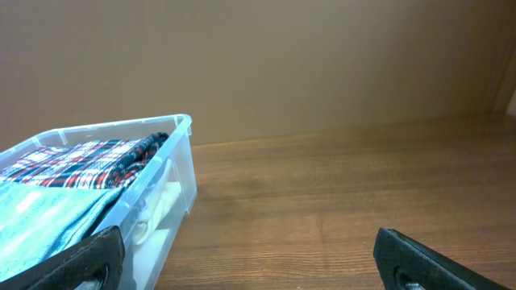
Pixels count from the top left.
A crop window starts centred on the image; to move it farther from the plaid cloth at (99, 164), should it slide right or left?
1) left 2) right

2

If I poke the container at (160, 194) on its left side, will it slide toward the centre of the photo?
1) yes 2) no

1

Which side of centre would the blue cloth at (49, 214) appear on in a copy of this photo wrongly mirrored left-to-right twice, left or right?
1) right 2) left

2

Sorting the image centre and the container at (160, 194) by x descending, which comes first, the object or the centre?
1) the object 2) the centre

2

